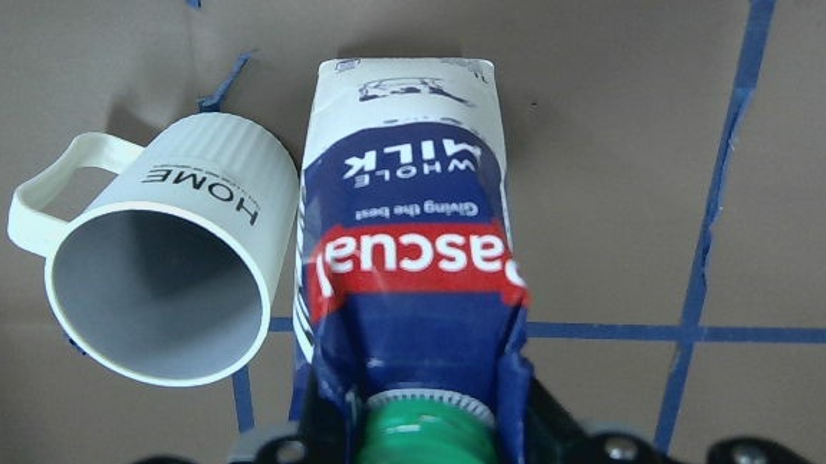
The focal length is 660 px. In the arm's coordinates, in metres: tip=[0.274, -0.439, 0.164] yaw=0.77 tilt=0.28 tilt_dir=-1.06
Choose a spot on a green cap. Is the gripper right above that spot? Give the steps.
Green cap: at (425, 447)
Spot straight below the gripper: (420, 146)
Error right in the image: about 0.001 m
Error up in the image: about 0.016 m (measured in the arm's xy plane; from this camera angle, the point appears below the landing spot)
Image right, in the arm's axes = (cos(yaw), sin(yaw)) = (cos(0.77), sin(0.77)) = (0.718, 0.696)
Image up, in the arm's axes = (-sin(yaw), cos(yaw)) = (-0.696, 0.718)
Move = error right * image right + error up * image up = 0.001 * (0.718, 0.696) + 0.016 * (-0.696, 0.718) = (-0.010, 0.012) m
Goal = tip + move = (0.274, -0.439) + (-0.010, 0.012) = (0.264, -0.427) m
Length of the move = sqrt((-0.010)^2 + 0.012^2) = 0.016 m
Lined up (within 0.02 m)? 0.016 < 0.02, so yes
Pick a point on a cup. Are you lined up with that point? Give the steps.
Cup: at (160, 277)
Spot straight below the gripper: (420, 146)
Error right in the image: about -0.118 m
Error up in the image: about -0.050 m
Image right, in the arm's axes = (cos(yaw), sin(yaw)) = (cos(0.77), sin(0.77)) = (0.718, 0.696)
Image up, in the arm's axes = (-sin(yaw), cos(yaw)) = (-0.696, 0.718)
Move = error right * image right + error up * image up = -0.118 * (0.718, 0.696) + (-0.050) * (-0.696, 0.718) = (-0.050, -0.118) m
Goal = tip + move = (0.274, -0.439) + (-0.050, -0.118) = (0.224, -0.557) m
Length of the move = sqrt((-0.050)^2 + (-0.118)^2) = 0.128 m
Lined up (within 0.02 m)? 0.128 >= 0.02, so no
